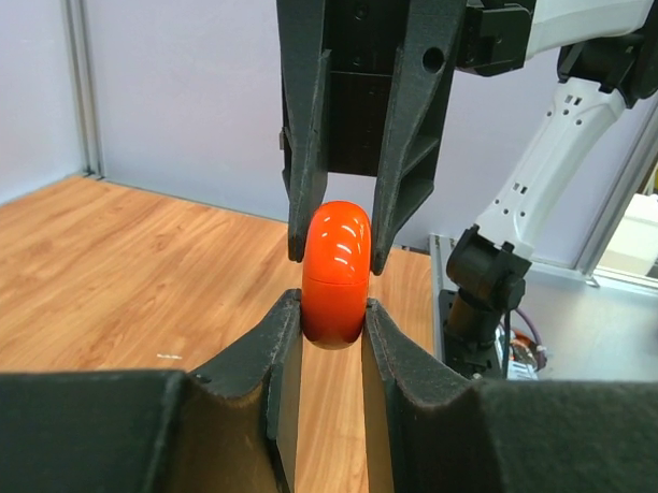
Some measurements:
**What's the range from the camera to the point at (643, 309)? No need to be exact.**
Roughly 71 centimetres.

**What is the depth value of the point at (219, 160)? No need to be exact.**
Maybe 86 centimetres.

**the point at (95, 204) or the point at (596, 128) nearer to camera**
The nearer one is the point at (596, 128).

**how far away is the point at (65, 345) from the camera in this shot
No need to be exact.**
Maybe 45 centimetres.

**For this image, determine the depth of the point at (281, 10). No need to be exact.**
Looks like 16 centimetres.

**Estimate the distance that separates the point at (281, 10) and the point at (219, 160). No need to be exact.**
73 centimetres

